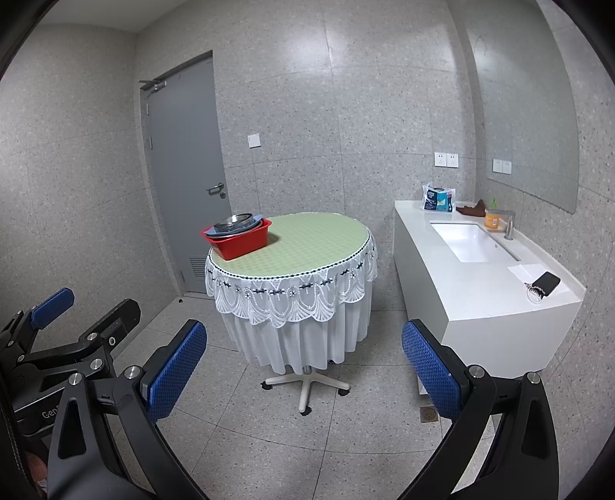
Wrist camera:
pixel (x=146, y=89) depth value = 1.7 meters
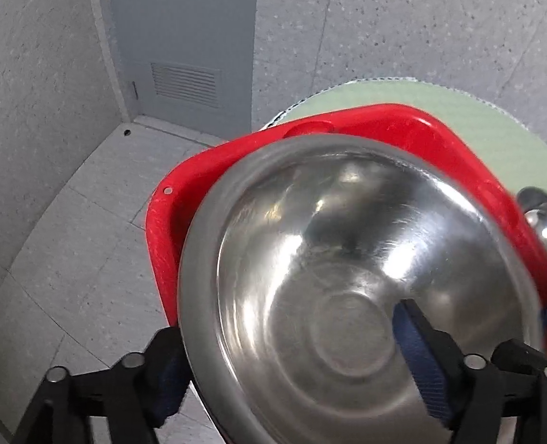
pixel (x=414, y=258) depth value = 0.2 meters
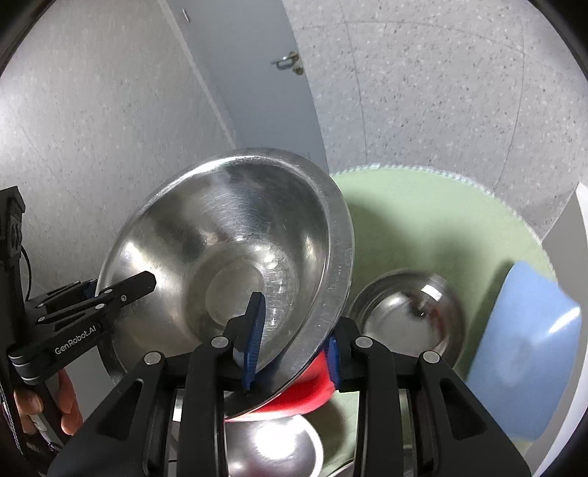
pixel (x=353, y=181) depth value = 0.4 meters
